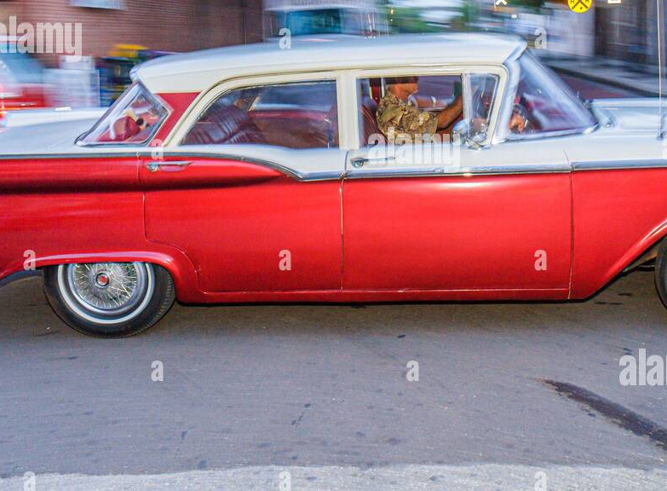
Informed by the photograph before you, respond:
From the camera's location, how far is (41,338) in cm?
498

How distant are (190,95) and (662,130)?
2.44 metres

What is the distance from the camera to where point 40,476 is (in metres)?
3.50

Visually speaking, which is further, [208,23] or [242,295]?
[208,23]

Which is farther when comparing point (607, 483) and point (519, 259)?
point (519, 259)

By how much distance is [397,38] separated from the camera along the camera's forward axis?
177 inches

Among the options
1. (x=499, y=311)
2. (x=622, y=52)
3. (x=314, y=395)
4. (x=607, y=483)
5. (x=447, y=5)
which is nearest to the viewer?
(x=607, y=483)

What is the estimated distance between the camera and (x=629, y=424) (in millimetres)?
3557

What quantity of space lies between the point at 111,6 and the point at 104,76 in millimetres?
4846

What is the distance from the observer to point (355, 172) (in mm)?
4299

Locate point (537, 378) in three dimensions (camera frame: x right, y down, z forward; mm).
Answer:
(962, 623, 4035)

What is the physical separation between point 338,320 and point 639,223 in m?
1.76

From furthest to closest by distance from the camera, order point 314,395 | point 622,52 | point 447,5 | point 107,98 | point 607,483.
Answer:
1. point 622,52
2. point 447,5
3. point 107,98
4. point 314,395
5. point 607,483

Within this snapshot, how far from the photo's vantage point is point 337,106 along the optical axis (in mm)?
4418

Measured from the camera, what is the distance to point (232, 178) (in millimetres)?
4401

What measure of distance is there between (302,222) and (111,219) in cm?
99

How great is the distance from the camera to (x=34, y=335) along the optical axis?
16.5ft

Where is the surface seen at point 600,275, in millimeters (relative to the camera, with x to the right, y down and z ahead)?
(1346, 155, 4279)

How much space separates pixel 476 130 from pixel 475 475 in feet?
5.89

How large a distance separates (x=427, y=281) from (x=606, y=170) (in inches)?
41.7

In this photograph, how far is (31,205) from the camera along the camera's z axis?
179 inches

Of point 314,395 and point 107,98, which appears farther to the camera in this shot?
point 107,98

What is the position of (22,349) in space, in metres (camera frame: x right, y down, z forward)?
(-1.66, 0.55, 4.85)
